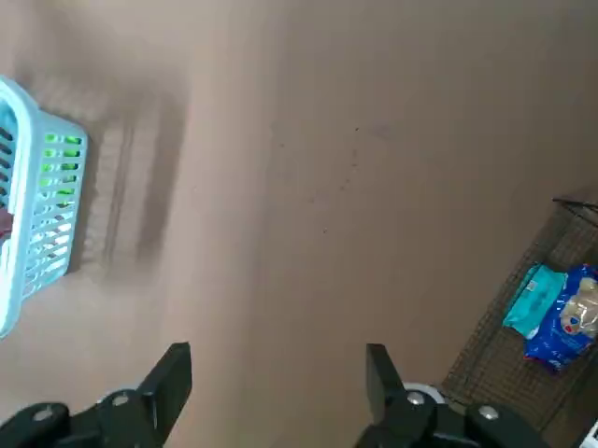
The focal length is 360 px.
The camera is separated from the basket at (42, 139) by 16in.
Out of the surface at (187, 149) and the surface at (380, 404), closest to the camera is the surface at (380, 404).
In this image, the depth of the surface at (208, 188) is roughly 23in.
